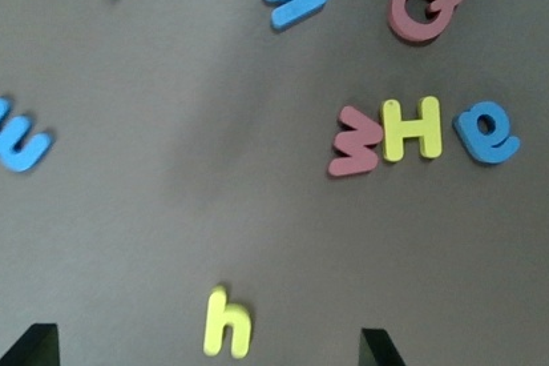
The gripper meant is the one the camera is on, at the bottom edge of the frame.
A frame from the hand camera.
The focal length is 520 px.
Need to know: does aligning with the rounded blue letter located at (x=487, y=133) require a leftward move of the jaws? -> Nope
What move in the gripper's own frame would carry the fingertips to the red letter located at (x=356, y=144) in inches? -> right: 2.7 / up: 2.4 / forward: 4.3
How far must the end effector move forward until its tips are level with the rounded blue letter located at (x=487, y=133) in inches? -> 4.6
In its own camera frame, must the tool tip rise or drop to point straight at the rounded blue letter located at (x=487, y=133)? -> up
